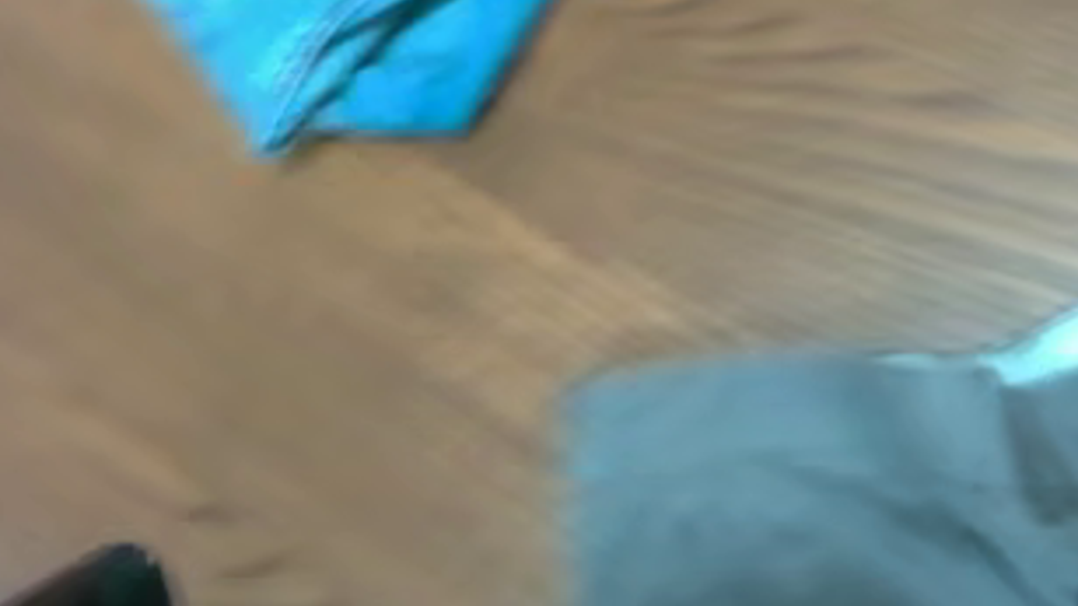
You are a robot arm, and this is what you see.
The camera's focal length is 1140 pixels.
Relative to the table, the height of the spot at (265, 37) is 45 millimeters.
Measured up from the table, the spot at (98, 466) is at 0 millimeters.
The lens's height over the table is 411 millimeters.
